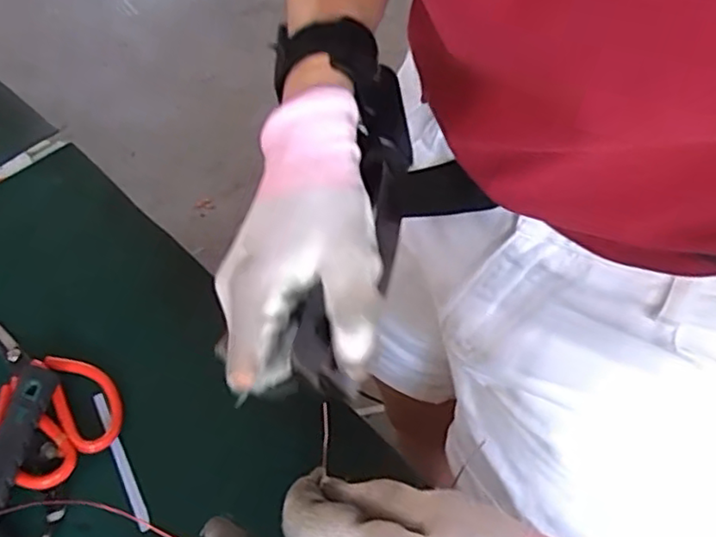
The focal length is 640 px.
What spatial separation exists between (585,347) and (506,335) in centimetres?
4.4

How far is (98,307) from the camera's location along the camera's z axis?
50.2cm

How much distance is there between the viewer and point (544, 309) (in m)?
0.40

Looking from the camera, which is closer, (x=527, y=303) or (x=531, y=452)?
(x=527, y=303)

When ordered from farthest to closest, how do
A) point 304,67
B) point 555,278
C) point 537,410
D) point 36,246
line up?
point 36,246 > point 537,410 > point 555,278 > point 304,67

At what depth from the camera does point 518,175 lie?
0.33m

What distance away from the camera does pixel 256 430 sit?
527 mm

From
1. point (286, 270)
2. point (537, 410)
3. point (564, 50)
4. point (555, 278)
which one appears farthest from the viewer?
point (537, 410)

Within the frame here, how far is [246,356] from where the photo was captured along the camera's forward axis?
0.27 meters

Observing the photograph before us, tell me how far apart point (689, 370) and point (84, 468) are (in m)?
0.38

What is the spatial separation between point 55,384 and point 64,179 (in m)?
0.23

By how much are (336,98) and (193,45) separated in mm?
1904

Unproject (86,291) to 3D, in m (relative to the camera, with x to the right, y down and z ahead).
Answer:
(-0.228, 0.020, 0.508)

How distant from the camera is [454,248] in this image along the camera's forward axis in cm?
42.4

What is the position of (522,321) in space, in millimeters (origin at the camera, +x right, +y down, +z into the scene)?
(96, 32, 411)

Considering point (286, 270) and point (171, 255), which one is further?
point (171, 255)

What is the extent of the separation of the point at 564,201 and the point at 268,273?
0.476 ft

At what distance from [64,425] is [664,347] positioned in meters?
0.38

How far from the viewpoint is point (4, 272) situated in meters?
0.51

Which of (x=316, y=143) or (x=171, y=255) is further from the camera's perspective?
(x=171, y=255)

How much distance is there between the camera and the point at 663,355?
381 mm

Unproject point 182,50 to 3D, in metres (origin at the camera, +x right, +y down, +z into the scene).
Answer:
(-0.570, -0.708, 2.000)

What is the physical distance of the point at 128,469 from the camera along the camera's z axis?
43.6 centimetres
